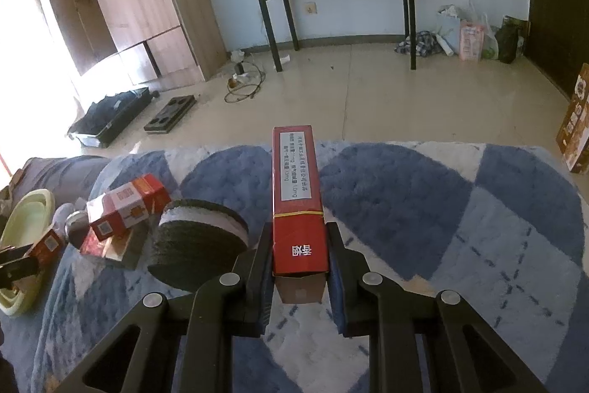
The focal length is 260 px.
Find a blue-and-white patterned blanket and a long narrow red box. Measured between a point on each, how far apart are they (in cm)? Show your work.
Blue-and-white patterned blanket: pixel (489, 222), depth: about 16.3 cm
Long narrow red box: pixel (299, 228), depth: about 10.4 cm
Gap across the image: about 15.6 cm
Depth gap = 16.3 - 10.4 = 5.9 cm
Straight-line distance = sqrt(gap across the image^2 + depth gap^2) = sqrt(15.6^2 + 5.9^2) = 16.7 cm
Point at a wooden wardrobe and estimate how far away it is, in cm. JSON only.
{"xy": [161, 22], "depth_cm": 140.0}
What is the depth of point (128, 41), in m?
1.511
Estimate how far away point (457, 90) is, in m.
1.134
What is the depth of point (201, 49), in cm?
164.6
